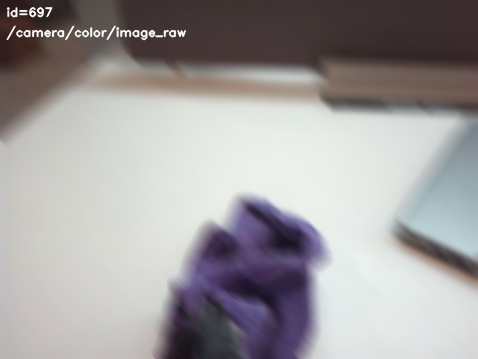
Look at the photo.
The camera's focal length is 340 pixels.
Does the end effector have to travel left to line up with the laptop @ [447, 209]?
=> No
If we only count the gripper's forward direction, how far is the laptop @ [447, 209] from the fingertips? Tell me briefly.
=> The laptop @ [447, 209]: 25.8 cm.
